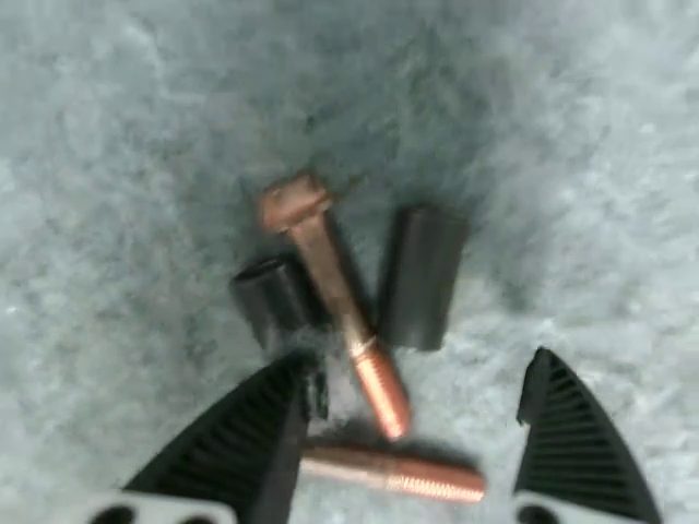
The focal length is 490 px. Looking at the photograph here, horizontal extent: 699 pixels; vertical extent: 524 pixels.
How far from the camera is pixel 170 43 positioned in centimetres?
11.5

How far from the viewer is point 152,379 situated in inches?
5.29

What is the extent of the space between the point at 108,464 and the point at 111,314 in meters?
0.045

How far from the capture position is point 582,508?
0.075 m

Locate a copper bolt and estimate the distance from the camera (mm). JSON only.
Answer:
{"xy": [329, 278], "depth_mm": 122}

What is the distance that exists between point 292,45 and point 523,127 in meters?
0.059

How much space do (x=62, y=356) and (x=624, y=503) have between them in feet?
0.437

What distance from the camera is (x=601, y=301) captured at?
0.134 metres

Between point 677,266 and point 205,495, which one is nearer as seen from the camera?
point 205,495

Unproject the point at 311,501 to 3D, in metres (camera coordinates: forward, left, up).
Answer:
(0.145, 0.015, -0.070)

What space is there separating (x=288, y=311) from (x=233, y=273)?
0.064 feet

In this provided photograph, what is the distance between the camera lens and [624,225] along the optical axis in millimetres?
129

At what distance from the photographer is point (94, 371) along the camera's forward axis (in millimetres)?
133

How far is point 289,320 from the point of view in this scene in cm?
12.2

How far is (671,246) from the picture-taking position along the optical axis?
0.131 meters

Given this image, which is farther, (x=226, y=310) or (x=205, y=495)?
(x=226, y=310)

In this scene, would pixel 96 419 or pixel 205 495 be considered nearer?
pixel 205 495

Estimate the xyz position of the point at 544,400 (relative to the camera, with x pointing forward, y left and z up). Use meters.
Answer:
(0.102, -0.037, -0.028)
